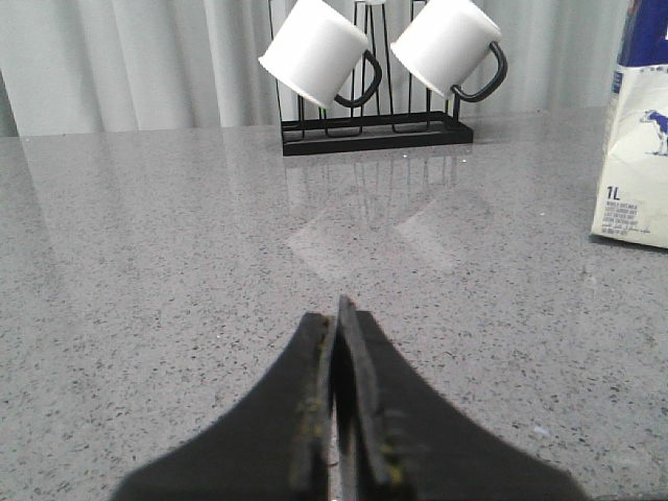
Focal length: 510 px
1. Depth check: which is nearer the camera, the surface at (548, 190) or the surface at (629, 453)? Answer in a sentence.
Pretty sure it's the surface at (629, 453).
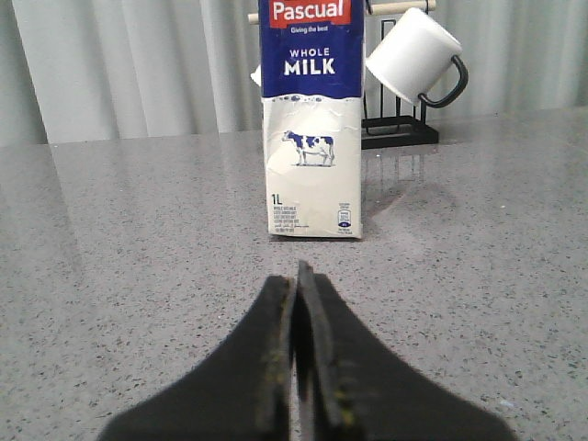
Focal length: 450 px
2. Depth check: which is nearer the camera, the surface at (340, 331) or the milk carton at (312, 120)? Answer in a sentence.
Pretty sure it's the surface at (340, 331).
